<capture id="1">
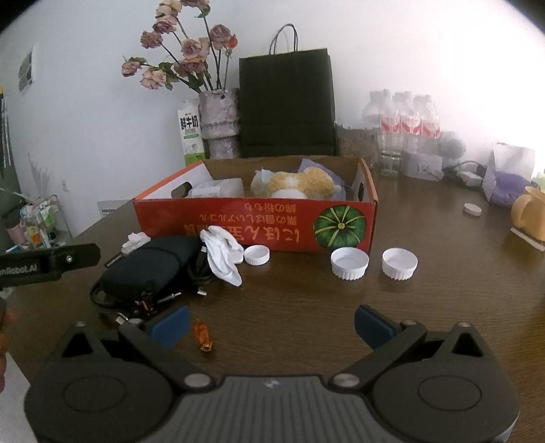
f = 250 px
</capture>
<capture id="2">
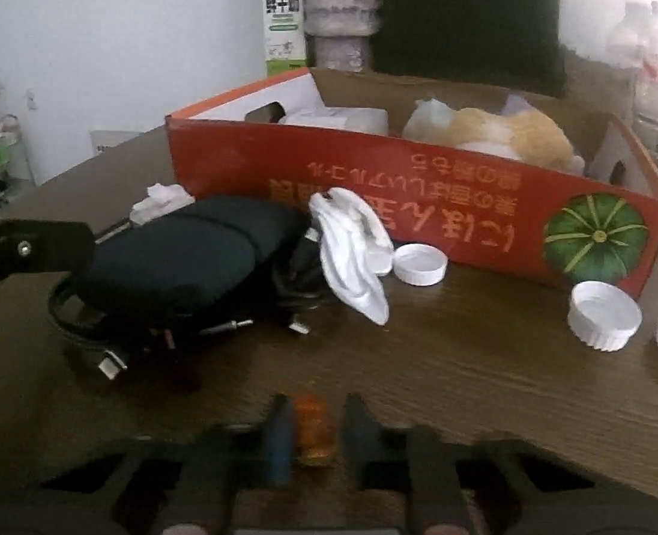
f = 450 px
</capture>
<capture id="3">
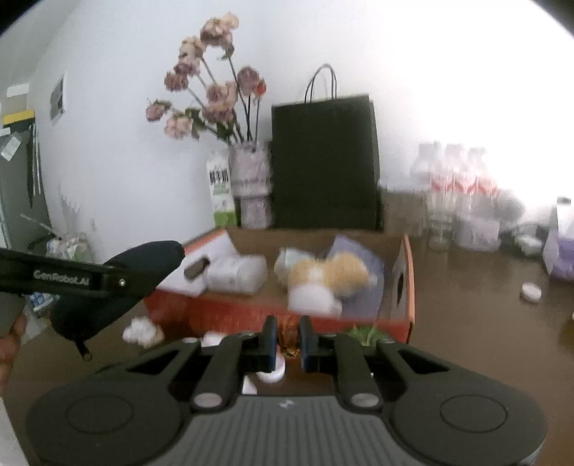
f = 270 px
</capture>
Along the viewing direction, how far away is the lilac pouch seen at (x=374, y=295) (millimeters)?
346

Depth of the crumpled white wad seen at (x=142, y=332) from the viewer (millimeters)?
286

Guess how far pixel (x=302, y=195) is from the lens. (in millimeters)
636

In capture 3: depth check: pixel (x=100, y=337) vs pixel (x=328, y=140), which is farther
pixel (x=328, y=140)

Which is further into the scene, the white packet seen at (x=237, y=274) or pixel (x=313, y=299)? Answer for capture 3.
white packet seen at (x=237, y=274)

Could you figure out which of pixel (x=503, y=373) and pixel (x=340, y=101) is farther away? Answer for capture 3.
pixel (x=340, y=101)

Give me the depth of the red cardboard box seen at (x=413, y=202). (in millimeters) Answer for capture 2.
248

